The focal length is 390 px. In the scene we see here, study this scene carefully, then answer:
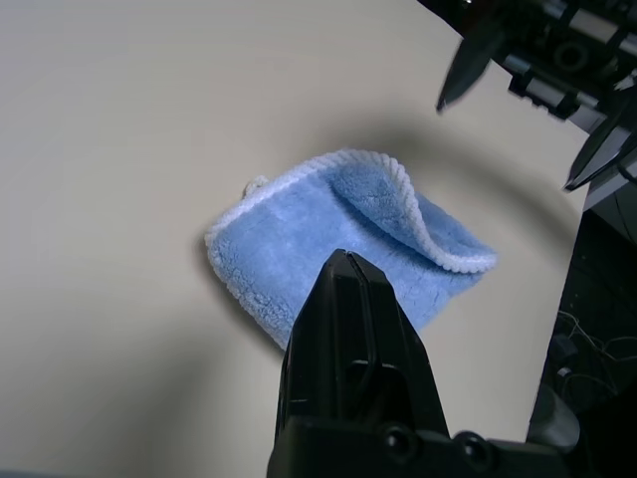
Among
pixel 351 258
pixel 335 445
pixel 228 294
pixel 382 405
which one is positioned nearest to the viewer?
pixel 335 445

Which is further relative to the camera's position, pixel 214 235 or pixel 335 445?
pixel 214 235

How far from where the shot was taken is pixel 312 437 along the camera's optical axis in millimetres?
56

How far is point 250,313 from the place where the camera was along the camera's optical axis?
0.712 feet

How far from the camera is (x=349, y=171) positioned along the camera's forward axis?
0.27m

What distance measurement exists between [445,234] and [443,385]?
0.11m

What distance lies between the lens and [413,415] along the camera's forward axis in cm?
7.0

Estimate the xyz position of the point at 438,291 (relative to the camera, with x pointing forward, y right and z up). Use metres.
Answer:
(0.267, 0.081, -0.034)

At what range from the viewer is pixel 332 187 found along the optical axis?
0.897 ft

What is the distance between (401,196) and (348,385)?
0.635 feet

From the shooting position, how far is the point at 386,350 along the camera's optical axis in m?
0.08

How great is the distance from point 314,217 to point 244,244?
2.08 inches

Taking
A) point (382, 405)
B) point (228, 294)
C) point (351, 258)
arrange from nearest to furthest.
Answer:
point (382, 405)
point (351, 258)
point (228, 294)

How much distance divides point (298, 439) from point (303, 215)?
0.21 metres

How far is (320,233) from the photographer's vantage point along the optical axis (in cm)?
25.7

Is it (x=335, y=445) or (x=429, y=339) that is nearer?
(x=335, y=445)

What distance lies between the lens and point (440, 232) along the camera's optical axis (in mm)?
292

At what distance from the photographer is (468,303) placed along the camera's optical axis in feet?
0.91

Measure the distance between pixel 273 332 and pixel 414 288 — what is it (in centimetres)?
10.1

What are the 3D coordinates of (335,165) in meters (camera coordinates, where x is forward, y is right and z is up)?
(0.269, 0.012, 0.051)

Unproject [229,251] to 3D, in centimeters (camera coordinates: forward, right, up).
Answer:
(22.6, -5.1, -0.6)

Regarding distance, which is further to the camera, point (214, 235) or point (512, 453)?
point (214, 235)
